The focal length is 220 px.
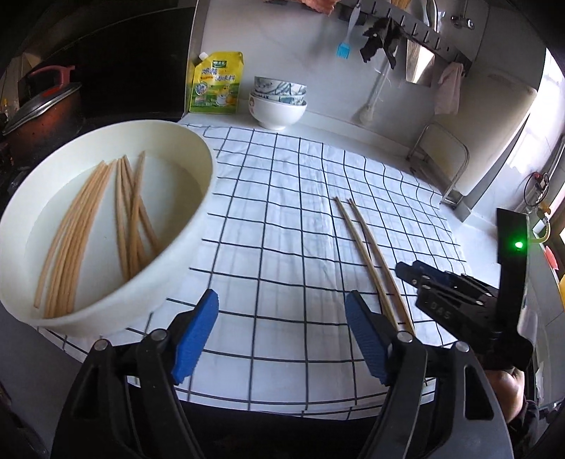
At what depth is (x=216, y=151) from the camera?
344 millimetres

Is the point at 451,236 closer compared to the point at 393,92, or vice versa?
the point at 451,236

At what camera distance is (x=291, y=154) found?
0.384m

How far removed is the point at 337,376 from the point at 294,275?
112 millimetres

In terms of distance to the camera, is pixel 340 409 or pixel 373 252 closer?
pixel 340 409

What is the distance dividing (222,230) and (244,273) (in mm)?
62

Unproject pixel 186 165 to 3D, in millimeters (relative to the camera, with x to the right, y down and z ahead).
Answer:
(-126, -93, 254)

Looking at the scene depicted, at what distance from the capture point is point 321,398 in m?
0.145

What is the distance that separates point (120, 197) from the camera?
202mm

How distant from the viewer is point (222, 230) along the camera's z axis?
9.52 inches

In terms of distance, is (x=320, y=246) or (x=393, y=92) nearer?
(x=320, y=246)

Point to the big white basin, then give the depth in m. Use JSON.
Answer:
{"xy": [198, 219], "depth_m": 0.144}

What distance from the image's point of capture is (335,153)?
40.6 cm

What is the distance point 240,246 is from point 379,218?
0.231 meters

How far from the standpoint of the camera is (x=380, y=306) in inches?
8.75

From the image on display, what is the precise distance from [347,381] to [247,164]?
33.0cm

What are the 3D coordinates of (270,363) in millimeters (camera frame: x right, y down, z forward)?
(-10, 107, 159)

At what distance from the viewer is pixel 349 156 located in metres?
0.408
